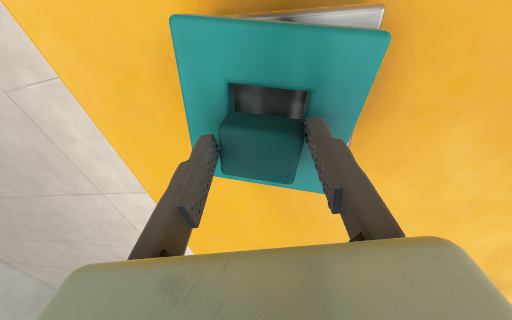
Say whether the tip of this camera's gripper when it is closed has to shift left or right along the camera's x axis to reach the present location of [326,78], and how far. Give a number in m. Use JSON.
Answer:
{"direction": "right", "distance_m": 0.038}

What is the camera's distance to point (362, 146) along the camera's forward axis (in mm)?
202

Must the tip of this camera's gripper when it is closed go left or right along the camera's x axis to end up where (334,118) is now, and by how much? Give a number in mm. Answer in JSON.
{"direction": "right", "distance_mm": 48}

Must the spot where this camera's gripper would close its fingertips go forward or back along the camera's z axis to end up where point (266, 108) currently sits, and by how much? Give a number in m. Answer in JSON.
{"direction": "forward", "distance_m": 0.019}

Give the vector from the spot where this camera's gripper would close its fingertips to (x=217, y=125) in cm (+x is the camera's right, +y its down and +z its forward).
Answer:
(-3.1, -0.6, 1.0)

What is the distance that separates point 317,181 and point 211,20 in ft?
0.431

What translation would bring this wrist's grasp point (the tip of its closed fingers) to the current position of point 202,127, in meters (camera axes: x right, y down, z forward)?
(-0.043, -0.005, 0.014)

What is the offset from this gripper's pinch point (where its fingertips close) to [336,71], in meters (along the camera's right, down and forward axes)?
(0.042, -0.030, -0.024)

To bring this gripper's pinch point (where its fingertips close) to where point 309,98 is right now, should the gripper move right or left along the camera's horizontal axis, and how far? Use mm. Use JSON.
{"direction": "right", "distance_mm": 31}

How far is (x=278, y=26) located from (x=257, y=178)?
3.50 inches

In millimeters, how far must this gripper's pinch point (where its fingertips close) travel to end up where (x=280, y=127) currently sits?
21

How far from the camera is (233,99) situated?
14.4 centimetres

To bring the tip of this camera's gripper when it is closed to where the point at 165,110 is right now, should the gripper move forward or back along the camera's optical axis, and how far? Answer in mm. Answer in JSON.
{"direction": "forward", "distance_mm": 83}

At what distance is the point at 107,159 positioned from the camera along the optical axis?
4.667 ft

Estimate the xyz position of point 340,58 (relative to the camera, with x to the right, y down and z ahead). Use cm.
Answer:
(4.5, -5.5, 10.5)

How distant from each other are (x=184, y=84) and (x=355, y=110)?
4.35 inches

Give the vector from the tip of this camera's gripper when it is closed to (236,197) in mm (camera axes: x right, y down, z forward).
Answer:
(-31, 75, 153)

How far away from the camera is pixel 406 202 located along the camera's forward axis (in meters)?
0.238

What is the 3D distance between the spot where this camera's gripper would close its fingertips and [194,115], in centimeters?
5.0

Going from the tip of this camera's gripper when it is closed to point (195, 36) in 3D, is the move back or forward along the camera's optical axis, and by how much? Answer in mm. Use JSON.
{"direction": "back", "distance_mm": 23}
